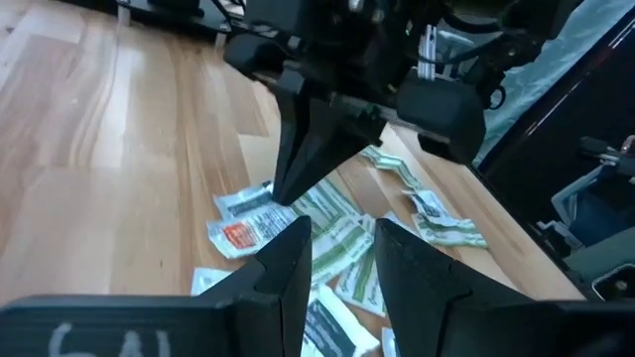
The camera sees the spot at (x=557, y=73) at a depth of 183.9 cm.
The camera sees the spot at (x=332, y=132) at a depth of 19.6 cm.
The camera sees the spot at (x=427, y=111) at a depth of 15.4 cm.
